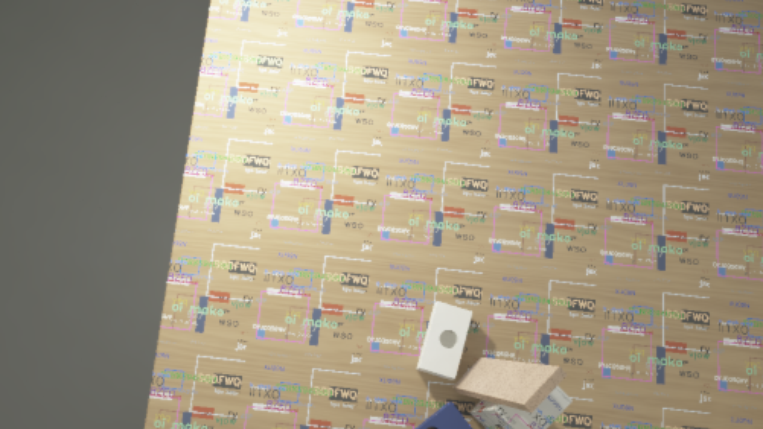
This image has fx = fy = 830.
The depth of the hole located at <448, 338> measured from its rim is 0.7 in.
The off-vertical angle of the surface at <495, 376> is 10°.
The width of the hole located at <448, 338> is 0.9 in.
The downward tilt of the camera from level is 74°.
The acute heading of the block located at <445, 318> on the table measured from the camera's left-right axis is 74°.
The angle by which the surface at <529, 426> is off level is 0°.
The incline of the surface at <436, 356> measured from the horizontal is 0°.
